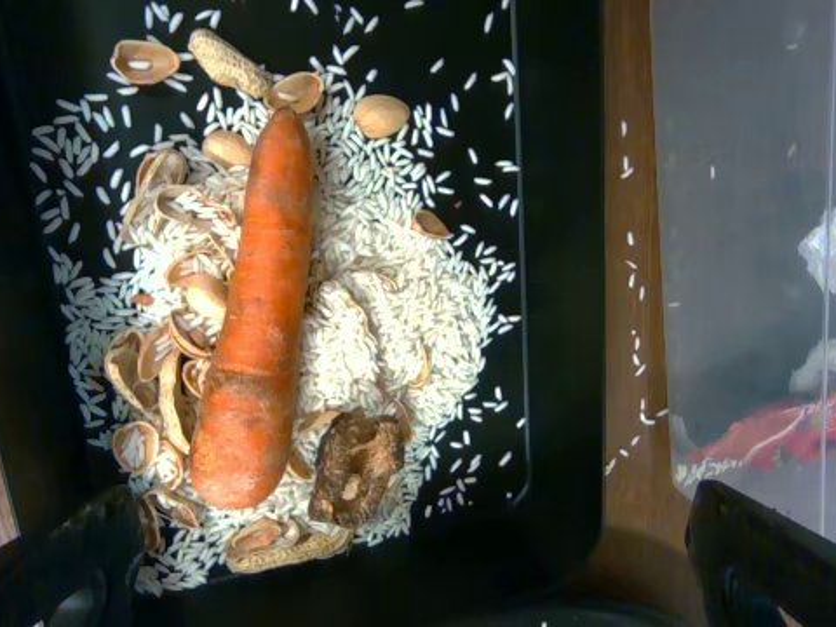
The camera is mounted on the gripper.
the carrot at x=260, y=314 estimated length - 12.5 cm.
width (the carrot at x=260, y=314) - 2.4 cm.
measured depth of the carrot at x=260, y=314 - 17.7 cm.
